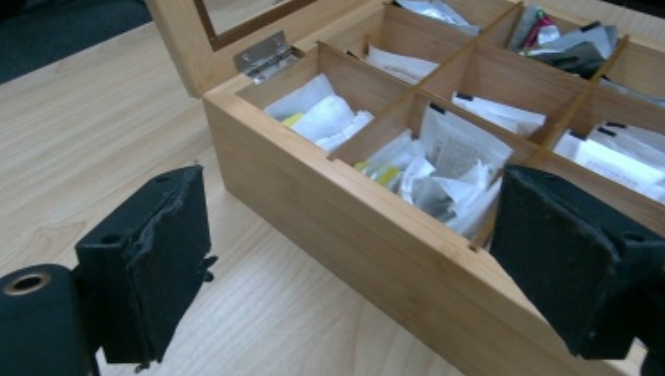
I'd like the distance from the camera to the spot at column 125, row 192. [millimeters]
Around 252 millimeters.

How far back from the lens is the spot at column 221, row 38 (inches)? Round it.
Maybe 8 inches.

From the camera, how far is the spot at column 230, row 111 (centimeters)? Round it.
19 centimeters, roughly.

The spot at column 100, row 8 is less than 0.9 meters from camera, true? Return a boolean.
false

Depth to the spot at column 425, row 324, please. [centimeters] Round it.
About 18 centimeters from the camera.

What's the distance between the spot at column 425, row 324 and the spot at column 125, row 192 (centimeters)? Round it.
Just about 20 centimeters.

